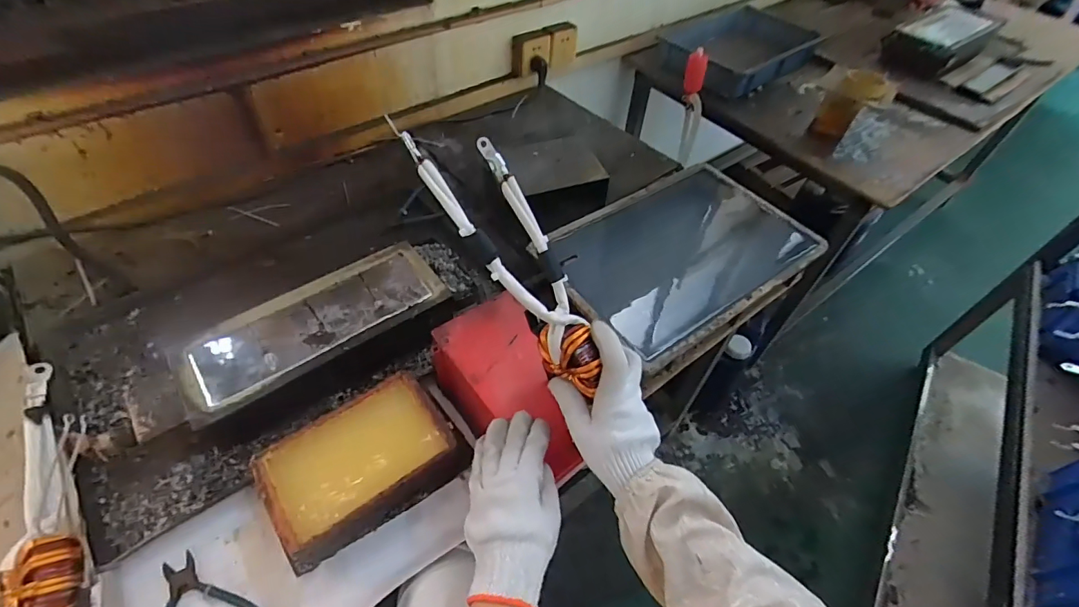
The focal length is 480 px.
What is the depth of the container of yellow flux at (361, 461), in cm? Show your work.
Opposite edges: (270, 520), (442, 413)
Actual size parallel to the image plane: about 24.1 cm
Apparent size = sqrt((442 - 270)^2 + (520 - 413)^2) = 203 px
Depth = focal length * actual size / apparent size = 480 * 24.1 / 203 = 57.0 cm
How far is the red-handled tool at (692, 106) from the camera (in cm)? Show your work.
Opposite edges: (698, 47), (684, 166)
Actual size parallel to the image plane: about 32.5 cm
Apparent size = sqrt((698 - 684)^2 + (166 - 47)^2) = 120 px
Depth = focal length * actual size / apparent size = 480 * 32.5 / 120 = 130.0 cm
